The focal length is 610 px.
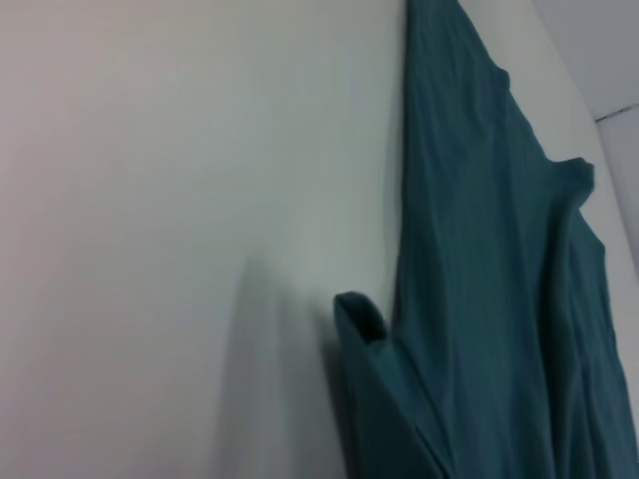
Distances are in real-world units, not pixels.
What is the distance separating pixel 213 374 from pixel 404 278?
141 mm

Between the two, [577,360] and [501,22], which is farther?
[501,22]

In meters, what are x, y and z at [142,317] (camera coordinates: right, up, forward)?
(-0.045, -0.020, 0.162)

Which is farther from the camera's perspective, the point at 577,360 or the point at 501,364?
the point at 577,360

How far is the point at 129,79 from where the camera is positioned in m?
0.187

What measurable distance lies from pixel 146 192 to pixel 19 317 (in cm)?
5.5

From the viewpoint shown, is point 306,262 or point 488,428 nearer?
point 306,262

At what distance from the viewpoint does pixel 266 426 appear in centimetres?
18.9

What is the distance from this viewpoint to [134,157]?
179mm

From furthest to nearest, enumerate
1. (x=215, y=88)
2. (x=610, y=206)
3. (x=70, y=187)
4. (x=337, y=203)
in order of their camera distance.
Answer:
1. (x=610, y=206)
2. (x=337, y=203)
3. (x=215, y=88)
4. (x=70, y=187)

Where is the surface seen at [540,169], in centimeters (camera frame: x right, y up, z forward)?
(23.3, 7.7, 62.8)

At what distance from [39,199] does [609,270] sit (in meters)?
0.803

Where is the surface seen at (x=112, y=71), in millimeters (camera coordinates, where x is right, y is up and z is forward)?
(-60, 52, 183)

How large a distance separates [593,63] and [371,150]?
96.9 centimetres

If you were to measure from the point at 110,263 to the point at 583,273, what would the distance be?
22.58 inches

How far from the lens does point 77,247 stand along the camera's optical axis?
6.02 inches

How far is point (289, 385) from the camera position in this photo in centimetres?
20.4

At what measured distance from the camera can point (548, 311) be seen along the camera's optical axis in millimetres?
458

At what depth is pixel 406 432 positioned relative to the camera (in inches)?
8.04

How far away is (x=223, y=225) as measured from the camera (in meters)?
0.202

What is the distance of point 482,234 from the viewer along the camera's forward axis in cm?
41.3

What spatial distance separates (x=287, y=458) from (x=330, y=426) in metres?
0.027

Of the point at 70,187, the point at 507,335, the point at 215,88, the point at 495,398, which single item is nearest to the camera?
the point at 70,187
